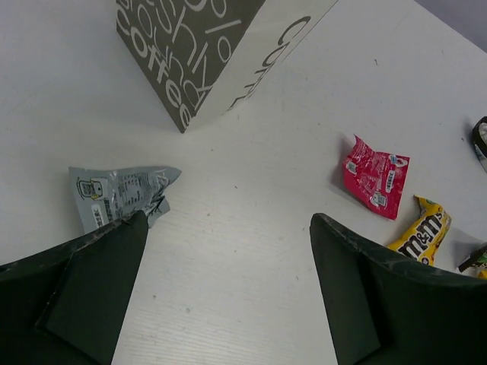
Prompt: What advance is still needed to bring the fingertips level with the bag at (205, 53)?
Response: 11.4 centimeters

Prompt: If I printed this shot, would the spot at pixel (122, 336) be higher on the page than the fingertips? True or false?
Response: False

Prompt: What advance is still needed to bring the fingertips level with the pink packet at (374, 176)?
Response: 17.4 centimeters

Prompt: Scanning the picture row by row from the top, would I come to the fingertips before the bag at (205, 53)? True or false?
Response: False

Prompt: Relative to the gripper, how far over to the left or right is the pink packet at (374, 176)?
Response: Right 18.2 centimeters

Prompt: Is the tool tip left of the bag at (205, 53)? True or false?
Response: False

